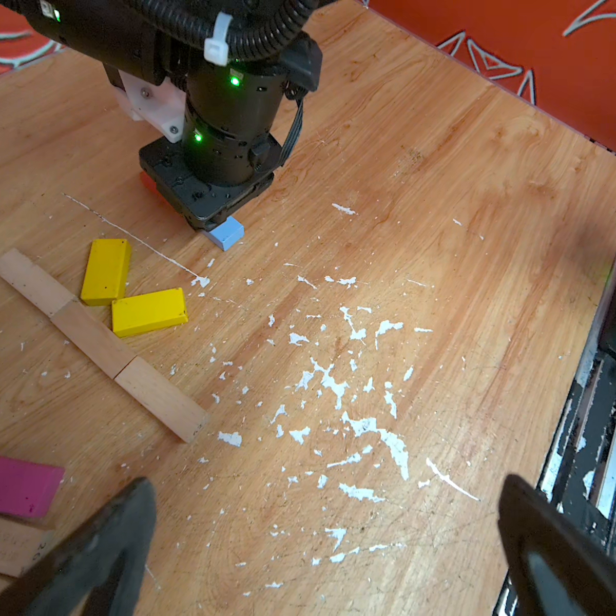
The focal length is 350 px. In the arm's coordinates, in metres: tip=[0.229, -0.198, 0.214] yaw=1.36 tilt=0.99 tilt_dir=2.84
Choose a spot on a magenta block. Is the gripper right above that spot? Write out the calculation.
Magenta block: pixel (2, 485)
Spot straight below the gripper: (293, 500)
Offset right in the image ≈ -0.198 m
Offset up in the image ≈ 0.008 m
Image right, in the arm's axes = (cos(yaw), sin(yaw)) = (cos(1.36), sin(1.36)) = (0.209, 0.978)
Image up, in the arm's axes = (-sin(yaw), cos(yaw)) = (-0.978, 0.209)
Move = offset right · image right + offset up · image up = -0.198 · (0.209, 0.978) + 0.008 · (-0.978, 0.209) = (-0.049, -0.192) m
Target = tip + move = (0.229, -0.198) + (-0.049, -0.192) = (0.180, -0.390) m
Distance to move = √((-0.049)² + (-0.192)²) = 0.198 m
Lined up (within 0.02 m)? 0.198 ≥ 0.02, so no
